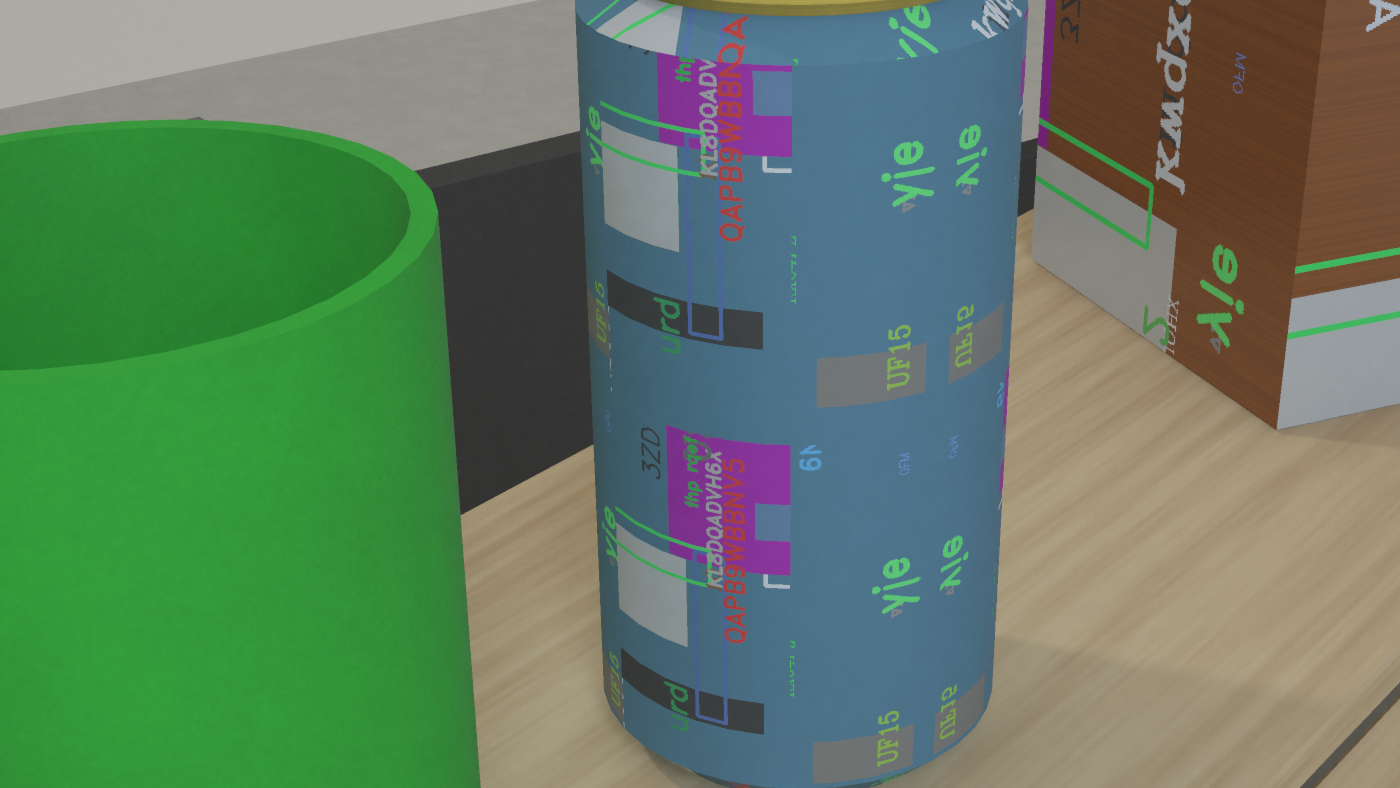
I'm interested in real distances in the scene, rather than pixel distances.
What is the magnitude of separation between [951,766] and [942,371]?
0.07m

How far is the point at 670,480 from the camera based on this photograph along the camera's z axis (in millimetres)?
297

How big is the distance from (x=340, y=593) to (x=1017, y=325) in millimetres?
274

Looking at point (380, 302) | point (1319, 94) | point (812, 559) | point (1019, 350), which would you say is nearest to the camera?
point (380, 302)

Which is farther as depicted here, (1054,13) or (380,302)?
(1054,13)

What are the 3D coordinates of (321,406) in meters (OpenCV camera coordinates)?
(-0.038, 0.001, 0.214)

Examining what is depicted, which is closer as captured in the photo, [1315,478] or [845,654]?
[845,654]

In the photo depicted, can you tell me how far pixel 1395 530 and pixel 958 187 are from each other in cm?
15.4

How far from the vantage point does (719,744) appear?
312 millimetres

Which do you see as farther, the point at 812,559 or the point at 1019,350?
the point at 1019,350

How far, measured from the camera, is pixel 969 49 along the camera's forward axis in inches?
10.67

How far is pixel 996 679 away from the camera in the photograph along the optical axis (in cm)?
34.8

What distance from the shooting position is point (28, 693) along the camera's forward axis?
0.21 m

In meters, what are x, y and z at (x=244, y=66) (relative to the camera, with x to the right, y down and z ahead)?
(-1.073, -0.772, 5.021)

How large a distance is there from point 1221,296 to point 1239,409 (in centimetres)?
2.3

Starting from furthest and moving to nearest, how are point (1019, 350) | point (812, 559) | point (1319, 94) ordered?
point (1019, 350) > point (1319, 94) > point (812, 559)

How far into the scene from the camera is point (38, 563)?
0.21 metres

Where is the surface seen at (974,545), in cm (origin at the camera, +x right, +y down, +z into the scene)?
(4.0, 2.2, 30.8)

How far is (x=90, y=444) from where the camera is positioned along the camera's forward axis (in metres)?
0.20

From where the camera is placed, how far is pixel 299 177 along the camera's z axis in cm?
26.2

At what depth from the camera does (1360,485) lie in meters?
0.41

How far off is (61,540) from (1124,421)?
269 millimetres

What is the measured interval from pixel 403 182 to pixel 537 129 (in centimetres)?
437.9
